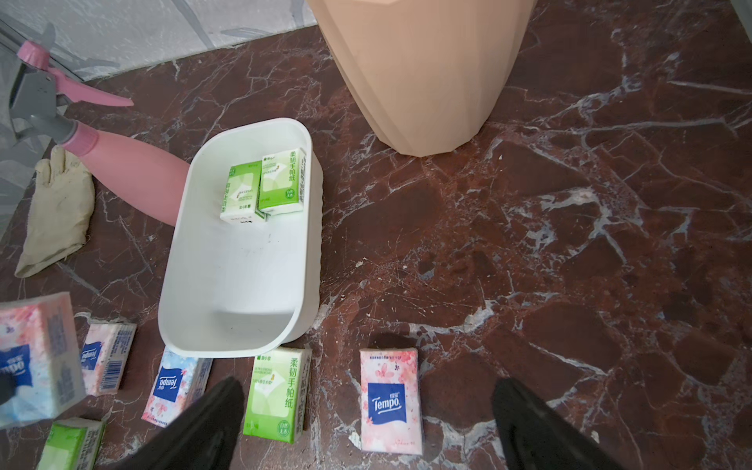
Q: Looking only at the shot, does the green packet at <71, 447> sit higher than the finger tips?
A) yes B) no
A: B) no
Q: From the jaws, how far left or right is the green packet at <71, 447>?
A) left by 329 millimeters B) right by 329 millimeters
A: A) left by 329 millimeters
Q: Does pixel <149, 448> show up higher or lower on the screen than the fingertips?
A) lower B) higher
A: A) lower
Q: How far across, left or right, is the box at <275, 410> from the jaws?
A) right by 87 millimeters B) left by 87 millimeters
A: B) left by 87 millimeters
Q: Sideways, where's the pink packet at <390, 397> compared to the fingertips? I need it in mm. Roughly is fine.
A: right by 19 millimeters
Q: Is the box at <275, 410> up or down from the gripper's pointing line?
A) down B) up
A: A) down
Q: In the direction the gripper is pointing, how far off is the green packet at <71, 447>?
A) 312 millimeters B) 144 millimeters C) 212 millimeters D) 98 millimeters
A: D) 98 millimeters
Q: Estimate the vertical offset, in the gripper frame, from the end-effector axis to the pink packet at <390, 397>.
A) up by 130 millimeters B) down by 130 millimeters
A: B) down by 130 millimeters
